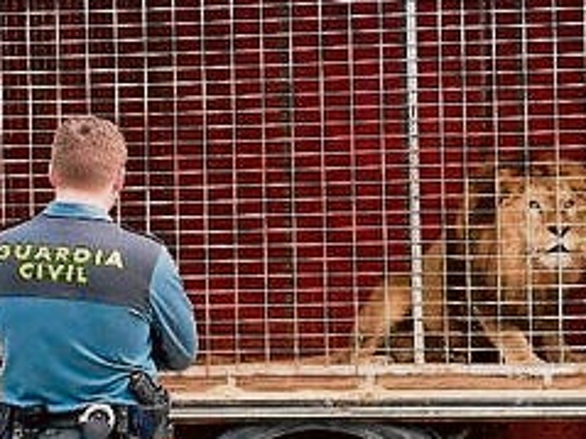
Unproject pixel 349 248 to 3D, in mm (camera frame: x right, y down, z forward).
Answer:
(262, 136, 7650)

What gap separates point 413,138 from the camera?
21.3 feet

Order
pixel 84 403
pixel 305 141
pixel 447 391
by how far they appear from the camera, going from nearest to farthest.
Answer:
1. pixel 84 403
2. pixel 447 391
3. pixel 305 141

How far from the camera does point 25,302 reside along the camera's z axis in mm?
4505

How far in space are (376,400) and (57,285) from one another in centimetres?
224

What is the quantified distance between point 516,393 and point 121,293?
2343mm

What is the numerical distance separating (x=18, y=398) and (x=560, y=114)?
391 cm

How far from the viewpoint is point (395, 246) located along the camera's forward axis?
288 inches

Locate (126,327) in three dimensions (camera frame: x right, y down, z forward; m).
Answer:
(-0.45, 0.29, 4.50)

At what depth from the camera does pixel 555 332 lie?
7260 millimetres

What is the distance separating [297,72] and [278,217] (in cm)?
74

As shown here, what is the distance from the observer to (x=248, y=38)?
7822 millimetres

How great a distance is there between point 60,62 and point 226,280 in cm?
135

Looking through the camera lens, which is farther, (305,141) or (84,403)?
(305,141)

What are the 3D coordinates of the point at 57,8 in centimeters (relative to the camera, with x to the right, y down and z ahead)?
(-105, -94, 748)

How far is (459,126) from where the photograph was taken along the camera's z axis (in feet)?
25.4

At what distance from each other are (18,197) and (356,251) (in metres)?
1.65

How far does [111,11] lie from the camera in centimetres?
786

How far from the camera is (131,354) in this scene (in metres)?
4.52

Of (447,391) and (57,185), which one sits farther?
(447,391)

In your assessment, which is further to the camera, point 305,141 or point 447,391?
point 305,141

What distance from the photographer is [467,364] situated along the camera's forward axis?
22.6ft

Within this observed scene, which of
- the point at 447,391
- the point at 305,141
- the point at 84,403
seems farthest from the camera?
the point at 305,141
